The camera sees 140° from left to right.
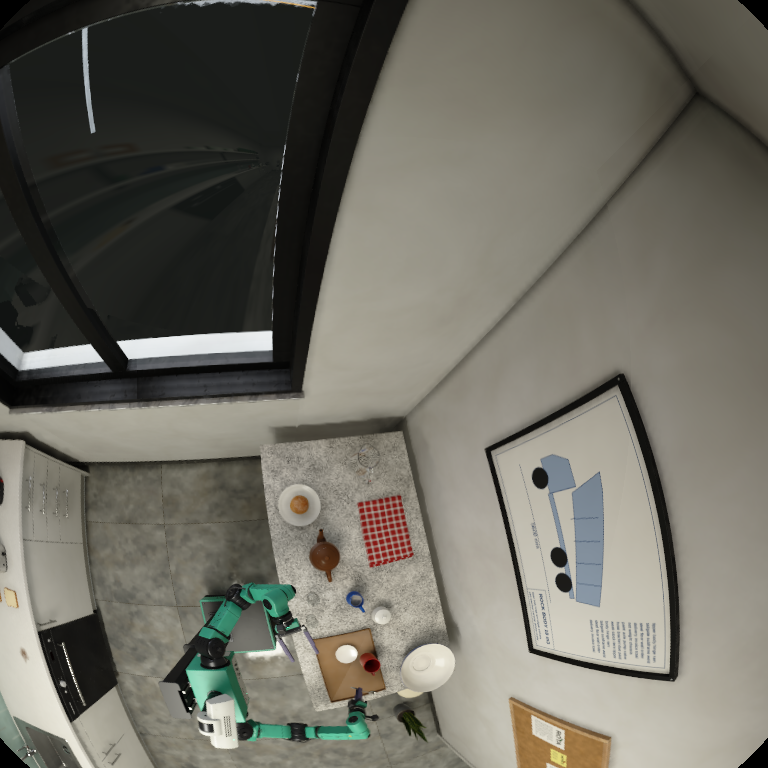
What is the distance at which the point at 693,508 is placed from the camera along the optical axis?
1.367 feet

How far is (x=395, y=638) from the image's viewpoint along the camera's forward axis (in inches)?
46.37

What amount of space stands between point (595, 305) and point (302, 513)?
1.38m

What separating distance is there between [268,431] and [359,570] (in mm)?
891

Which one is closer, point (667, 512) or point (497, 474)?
point (667, 512)

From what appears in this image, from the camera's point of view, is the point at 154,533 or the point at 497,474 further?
the point at 154,533

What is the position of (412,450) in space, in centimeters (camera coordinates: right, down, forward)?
(16.8, 39.3, 182.7)

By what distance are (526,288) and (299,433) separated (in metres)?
1.45

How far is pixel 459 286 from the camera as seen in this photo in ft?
2.79

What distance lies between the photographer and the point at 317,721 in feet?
4.39

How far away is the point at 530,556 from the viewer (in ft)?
2.97

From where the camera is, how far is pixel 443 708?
1412mm

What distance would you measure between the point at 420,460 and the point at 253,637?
62.64 inches

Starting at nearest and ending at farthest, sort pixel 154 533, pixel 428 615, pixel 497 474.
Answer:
1. pixel 497 474
2. pixel 428 615
3. pixel 154 533

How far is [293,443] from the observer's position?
1.48 m

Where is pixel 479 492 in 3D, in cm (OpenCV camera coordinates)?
(39.9, 45.3, 122.1)

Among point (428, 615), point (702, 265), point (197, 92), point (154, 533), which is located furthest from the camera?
point (197, 92)

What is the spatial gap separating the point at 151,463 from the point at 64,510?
80.8cm

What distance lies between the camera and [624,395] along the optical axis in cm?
60.4

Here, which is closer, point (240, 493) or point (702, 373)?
point (702, 373)

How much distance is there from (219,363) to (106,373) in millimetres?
522

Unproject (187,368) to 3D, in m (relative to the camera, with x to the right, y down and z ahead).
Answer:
(-0.771, -0.061, 1.070)

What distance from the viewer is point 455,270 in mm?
784
